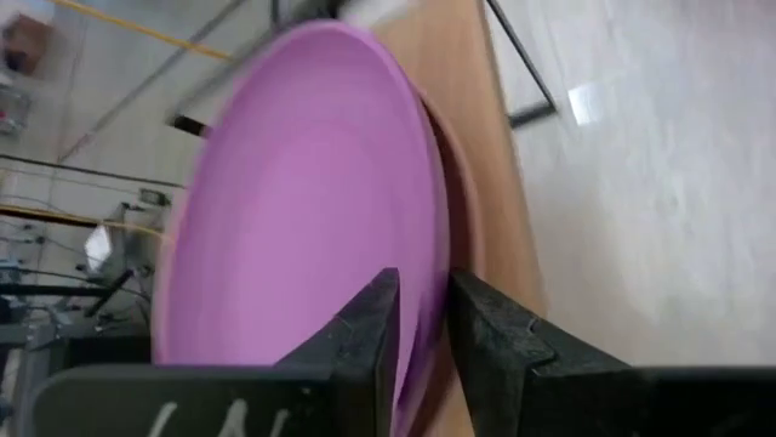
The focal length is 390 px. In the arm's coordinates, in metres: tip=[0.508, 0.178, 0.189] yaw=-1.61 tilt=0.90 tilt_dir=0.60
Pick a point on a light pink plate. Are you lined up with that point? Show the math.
Light pink plate: pixel (467, 199)
Spot straight below the gripper: (427, 291)
Offset right in the picture: about 0.004 m
Offset up in the picture: about 0.033 m
Picture right, in the arm's axes = (cos(yaw), sin(yaw)) = (cos(-1.61), sin(-1.61)) = (-0.039, -0.999)
Picture up, in the arm's axes = (-sin(yaw), cos(yaw)) = (0.999, -0.039)
Move = offset right * picture right + offset up * picture up = 0.004 * (-0.039, -0.999) + 0.033 * (0.999, -0.039) = (0.033, -0.005) m
Goal = tip + move = (0.508, 0.178) + (0.033, -0.005) = (0.541, 0.173) m
Length of the move = sqrt(0.033^2 + (-0.005)^2) = 0.033 m
Lined up (within 0.02 m)? 0.033 >= 0.02, so no
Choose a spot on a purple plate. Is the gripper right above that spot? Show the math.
Purple plate: pixel (303, 208)
Spot straight below the gripper: (427, 291)
Offset right in the picture: about -0.076 m
Offset up in the picture: about 0.047 m
Picture right, in the arm's axes = (cos(yaw), sin(yaw)) = (cos(-1.61), sin(-1.61)) = (-0.039, -0.999)
Picture up, in the arm's axes = (-sin(yaw), cos(yaw)) = (0.999, -0.039)
Move = offset right * picture right + offset up * picture up = -0.076 * (-0.039, -0.999) + 0.047 * (0.999, -0.039) = (0.050, 0.074) m
Goal = tip + move = (0.508, 0.178) + (0.050, 0.074) = (0.558, 0.252) m
Length of the move = sqrt(0.050^2 + 0.074^2) = 0.089 m
Lined up (within 0.02 m)? 0.089 >= 0.02, so no
